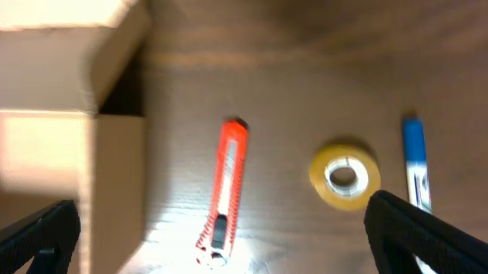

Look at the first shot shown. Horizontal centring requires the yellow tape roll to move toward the left.
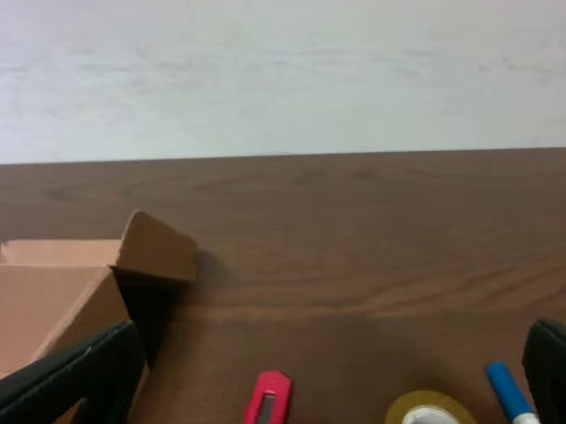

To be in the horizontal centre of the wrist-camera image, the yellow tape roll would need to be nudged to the left.
